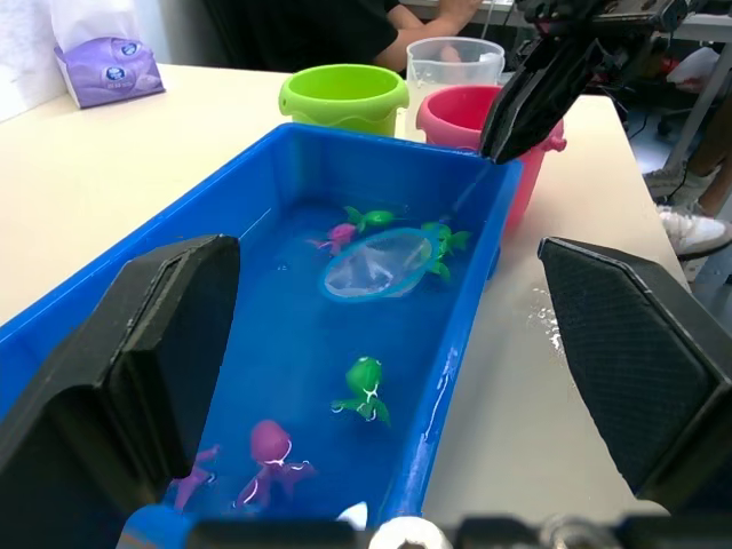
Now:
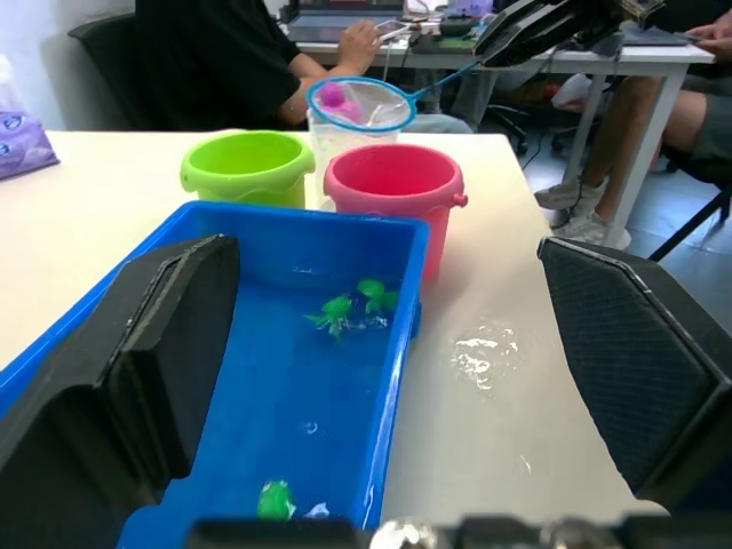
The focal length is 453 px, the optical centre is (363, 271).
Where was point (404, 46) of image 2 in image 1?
[508, 2]
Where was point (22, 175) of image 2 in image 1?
[132, 100]
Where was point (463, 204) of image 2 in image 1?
[561, 148]
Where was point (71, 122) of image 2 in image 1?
[177, 57]
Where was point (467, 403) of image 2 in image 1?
[537, 345]
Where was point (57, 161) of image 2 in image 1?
[163, 90]
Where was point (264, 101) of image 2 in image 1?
[362, 48]
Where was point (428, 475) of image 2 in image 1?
[490, 402]
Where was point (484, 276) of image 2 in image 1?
[570, 231]
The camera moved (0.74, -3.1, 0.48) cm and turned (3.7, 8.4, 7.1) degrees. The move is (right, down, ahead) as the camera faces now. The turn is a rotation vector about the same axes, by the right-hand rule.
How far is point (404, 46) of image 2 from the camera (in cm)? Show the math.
Match in image 1: (508, 2)
Lens distortion: small
Without the rotation = (508, 2) rotated by (-3.7, -8.4, -7.1) degrees = (404, 37)
Disparity in y = 37 - 46 = -9 px, too small to triangulate
Depth by eye ~ 117.6 cm
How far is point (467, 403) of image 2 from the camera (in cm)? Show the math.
Match in image 1: (537, 345)
Lens distortion: small
Without the rotation = (537, 345) rotated by (-3.7, -8.4, -7.1) degrees = (475, 354)
Disparity in y = 354 - 403 = -49 px
Pixels from centre = 354 - 271 = 83 px
Depth = (focal length * move down - pixels from centre * move ahead) / disparity = (453 * (-3.1) - 83 * 0.48) / (-49) = (-1404.3 - 39.84) / (-49) = -1444.14 / (-49) = 29.5 cm
